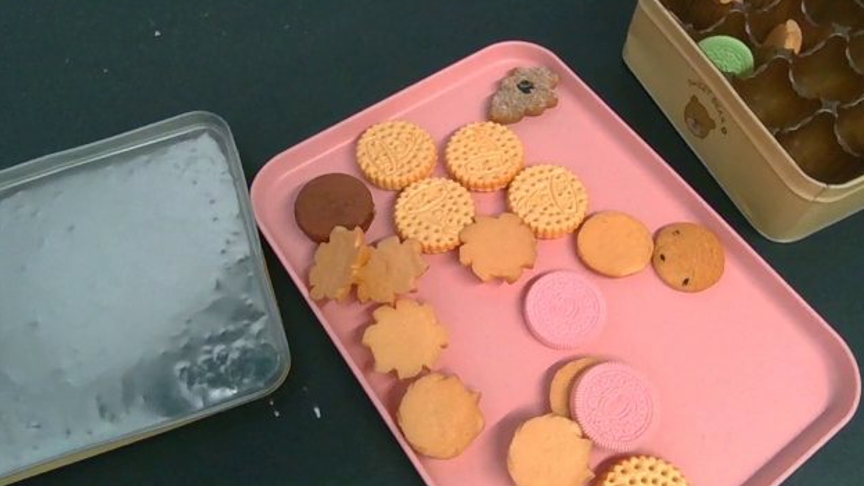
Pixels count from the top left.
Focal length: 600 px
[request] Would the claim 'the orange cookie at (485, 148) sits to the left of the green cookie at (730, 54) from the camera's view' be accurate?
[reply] yes
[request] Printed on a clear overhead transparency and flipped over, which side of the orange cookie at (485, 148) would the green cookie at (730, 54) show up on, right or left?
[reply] left
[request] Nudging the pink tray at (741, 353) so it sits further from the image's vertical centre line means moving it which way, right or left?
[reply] right
